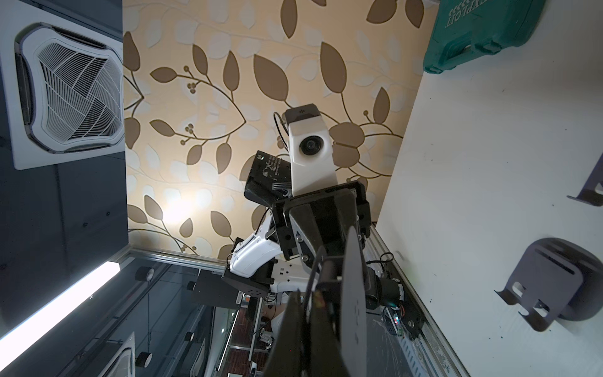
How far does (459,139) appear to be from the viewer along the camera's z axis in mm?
466

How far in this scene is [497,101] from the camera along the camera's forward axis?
388mm

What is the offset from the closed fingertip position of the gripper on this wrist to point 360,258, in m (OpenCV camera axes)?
(0.030, -0.011, 0.026)

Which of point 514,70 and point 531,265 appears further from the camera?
point 514,70

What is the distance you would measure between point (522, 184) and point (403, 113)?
0.486 metres

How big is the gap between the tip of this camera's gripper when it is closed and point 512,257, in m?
0.385

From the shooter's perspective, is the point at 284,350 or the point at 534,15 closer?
the point at 284,350

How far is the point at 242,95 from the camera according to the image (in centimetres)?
73.0

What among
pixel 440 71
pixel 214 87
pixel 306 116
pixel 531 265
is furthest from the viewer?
pixel 214 87

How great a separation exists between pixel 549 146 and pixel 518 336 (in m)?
0.250

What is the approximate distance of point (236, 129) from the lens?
76.1 cm

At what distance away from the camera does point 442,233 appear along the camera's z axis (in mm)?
468

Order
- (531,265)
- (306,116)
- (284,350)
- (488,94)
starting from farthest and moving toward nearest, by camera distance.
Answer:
(488,94) → (531,265) → (306,116) → (284,350)

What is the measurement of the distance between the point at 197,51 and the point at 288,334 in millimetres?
848

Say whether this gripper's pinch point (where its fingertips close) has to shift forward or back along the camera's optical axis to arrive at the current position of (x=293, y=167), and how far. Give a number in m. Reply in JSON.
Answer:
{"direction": "forward", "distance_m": 0.114}

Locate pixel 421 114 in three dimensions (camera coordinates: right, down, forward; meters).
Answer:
(0.347, -0.197, 0.637)

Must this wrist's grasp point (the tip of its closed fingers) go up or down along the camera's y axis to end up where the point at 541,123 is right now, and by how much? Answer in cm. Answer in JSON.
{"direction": "up", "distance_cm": 13.4}

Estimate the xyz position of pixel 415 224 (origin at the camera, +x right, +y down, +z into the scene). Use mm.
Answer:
(296, 100, 575)

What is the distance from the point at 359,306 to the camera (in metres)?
0.107

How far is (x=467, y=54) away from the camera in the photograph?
439mm

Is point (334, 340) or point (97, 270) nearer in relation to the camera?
point (334, 340)

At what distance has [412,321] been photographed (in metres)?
0.494

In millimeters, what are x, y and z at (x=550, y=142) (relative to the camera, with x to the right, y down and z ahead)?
(339, -54, 292)

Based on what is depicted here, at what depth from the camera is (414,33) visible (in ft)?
2.227

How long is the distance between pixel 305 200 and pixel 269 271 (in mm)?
310

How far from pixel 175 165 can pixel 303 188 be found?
75.6 centimetres

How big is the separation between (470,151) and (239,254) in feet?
1.650
